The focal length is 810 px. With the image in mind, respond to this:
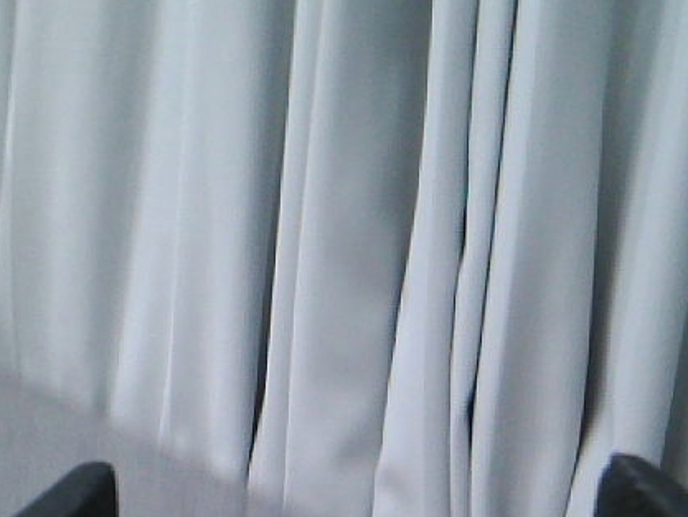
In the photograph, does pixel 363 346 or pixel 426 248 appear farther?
pixel 363 346

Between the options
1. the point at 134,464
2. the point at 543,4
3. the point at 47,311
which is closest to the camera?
the point at 543,4

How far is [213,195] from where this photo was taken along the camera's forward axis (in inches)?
26.43

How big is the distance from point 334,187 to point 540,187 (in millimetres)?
158

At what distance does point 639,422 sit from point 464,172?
19.2 centimetres

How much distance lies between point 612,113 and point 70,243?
521 mm

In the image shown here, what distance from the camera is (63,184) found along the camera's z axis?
78.7 cm

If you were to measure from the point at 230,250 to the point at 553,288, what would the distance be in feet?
0.915

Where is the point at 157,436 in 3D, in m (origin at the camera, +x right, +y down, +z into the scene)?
(-0.171, 0.164, 0.743)

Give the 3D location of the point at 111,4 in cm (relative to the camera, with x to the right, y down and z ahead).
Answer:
(-20.9, -22.8, 74.9)

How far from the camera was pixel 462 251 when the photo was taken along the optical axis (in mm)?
542

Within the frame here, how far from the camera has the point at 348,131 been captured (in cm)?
58.7

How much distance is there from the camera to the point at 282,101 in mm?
661

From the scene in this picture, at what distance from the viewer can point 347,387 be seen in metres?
0.615

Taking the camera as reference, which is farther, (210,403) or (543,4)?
(210,403)

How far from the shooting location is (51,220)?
79.9 cm

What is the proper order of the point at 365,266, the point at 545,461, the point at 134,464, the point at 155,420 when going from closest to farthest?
the point at 545,461 < the point at 365,266 < the point at 134,464 < the point at 155,420

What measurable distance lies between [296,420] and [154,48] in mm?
375

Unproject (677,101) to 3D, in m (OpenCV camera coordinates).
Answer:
(0.186, -0.087, 0.452)

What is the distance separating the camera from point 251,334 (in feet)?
2.227

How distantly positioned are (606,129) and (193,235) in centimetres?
34.7

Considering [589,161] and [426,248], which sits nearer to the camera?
[589,161]

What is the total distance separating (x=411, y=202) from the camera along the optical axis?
614 mm
